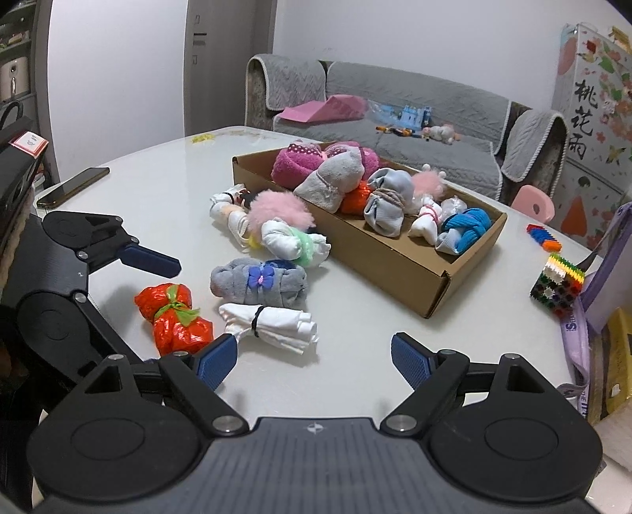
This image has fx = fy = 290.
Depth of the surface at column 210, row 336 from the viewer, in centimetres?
Approx. 17.3 centimetres.
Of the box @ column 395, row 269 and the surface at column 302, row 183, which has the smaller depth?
The box @ column 395, row 269.
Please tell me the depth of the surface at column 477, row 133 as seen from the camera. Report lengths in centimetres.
Approx. 129.8 centimetres.
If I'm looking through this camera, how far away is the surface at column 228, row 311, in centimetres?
Approx. 19.6 centimetres.
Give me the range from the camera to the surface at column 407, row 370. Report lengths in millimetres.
Approx. 114 millimetres.
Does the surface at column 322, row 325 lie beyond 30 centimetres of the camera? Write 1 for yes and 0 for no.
0
